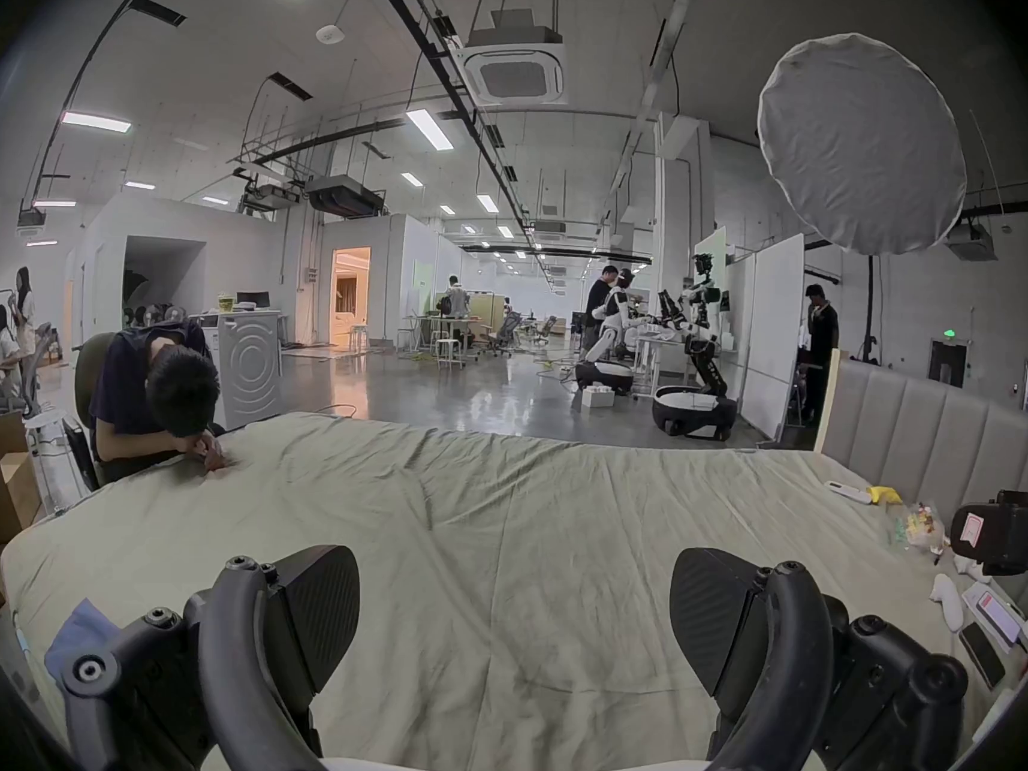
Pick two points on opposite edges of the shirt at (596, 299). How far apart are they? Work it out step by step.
Actual size ~ 64.0 cm
Edges: (586, 326), (603, 281)
Apparent size = sqrt((603 - 586)**2 + (326 - 281)**2) = 48 px
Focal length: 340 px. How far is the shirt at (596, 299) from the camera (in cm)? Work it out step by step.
Depth = focal length * actual size / apparent size = 340 * 64.0 / 48 = 453.3 cm
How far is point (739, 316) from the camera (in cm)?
322.3
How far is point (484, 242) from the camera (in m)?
7.281
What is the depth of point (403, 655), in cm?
28.4
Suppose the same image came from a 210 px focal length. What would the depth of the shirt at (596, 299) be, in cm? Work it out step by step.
Depth = focal length * actual size / apparent size = 210 * 64.0 / 48 = 280.0 cm
